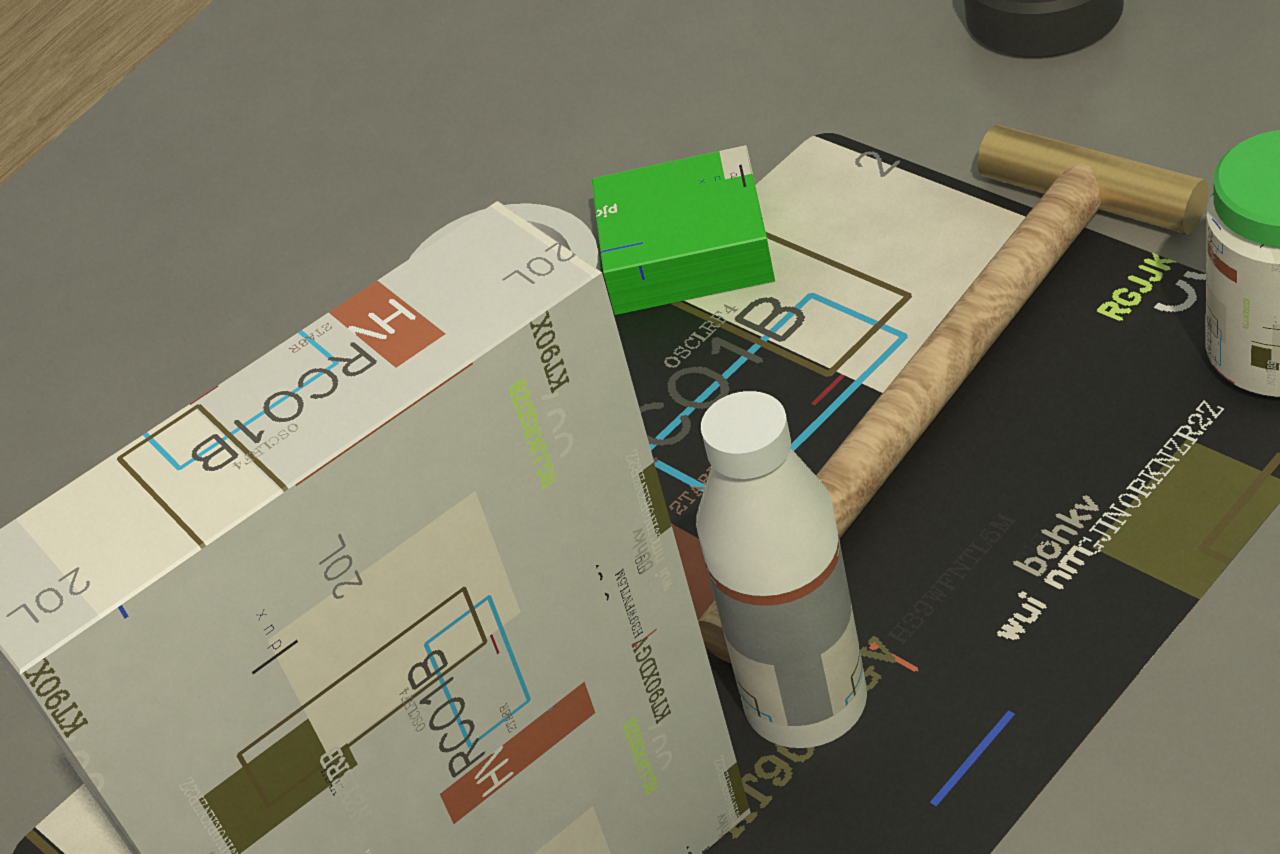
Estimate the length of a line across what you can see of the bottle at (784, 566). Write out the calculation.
Real size ~ 4.9 cm
Endpoints: (711, 585), (841, 553)
Size in pixels = sqrt((841 - 711)**2 + (585 - 553)**2) = 134 px
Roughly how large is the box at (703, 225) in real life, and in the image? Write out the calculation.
Real size ~ 8.1 cm
Endpoints: (600, 247), (761, 213)
Size in pixels = sqrt((761 - 600)**2 + (247 - 213)**2) = 165 px
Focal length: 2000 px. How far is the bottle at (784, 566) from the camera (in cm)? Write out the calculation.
Depth = focal length * real size / size in pixels = 2000 * 4.9 / 134 = 73.1 cm
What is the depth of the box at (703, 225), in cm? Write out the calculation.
Depth = focal length * real size / size in pixels = 2000 * 8.1 / 165 = 98.2 cm
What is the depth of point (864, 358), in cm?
93.7
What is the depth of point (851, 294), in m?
0.970
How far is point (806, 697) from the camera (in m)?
0.768
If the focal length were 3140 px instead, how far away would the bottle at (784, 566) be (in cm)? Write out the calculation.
Depth = focal length * real size / size in pixels = 3140 * 4.9 / 134 = 114.8 cm
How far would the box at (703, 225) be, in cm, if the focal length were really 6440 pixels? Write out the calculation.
Depth = focal length * real size / size in pixels = 6440 * 8.1 / 165 = 316.1 cm
